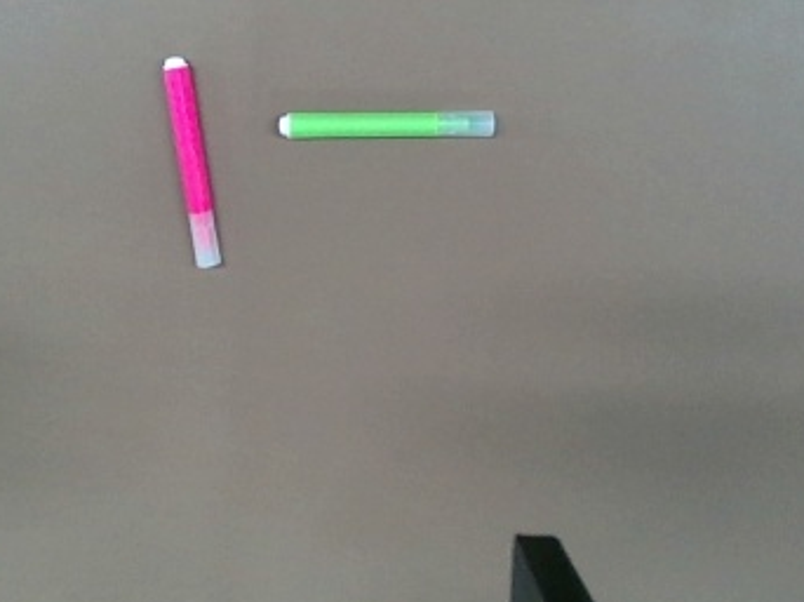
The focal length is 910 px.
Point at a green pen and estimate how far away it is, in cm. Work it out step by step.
Position in the image: (410, 123)
Edge pixels: (278, 124), (494, 124)
Span in the image = 494 - 278 = 216 px
Physical span ~ 13.5 cm
Distance from the camera = focal length * physical span / span in the image = 910 * 13.5 / 216 = 56.9 cm
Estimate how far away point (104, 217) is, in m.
0.59
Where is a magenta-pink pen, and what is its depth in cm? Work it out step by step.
Position in the image: (175, 71)
Edge pixels: (175, 56), (209, 265)
Span in the image = sqrt((209 - 175)**2 + (265 - 56)**2) = 212 px
Physical span ~ 13.3 cm
Distance from the camera = focal length * physical span / span in the image = 910 * 13.3 / 212 = 57.1 cm
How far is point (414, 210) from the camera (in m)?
0.58
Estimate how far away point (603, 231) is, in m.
0.58
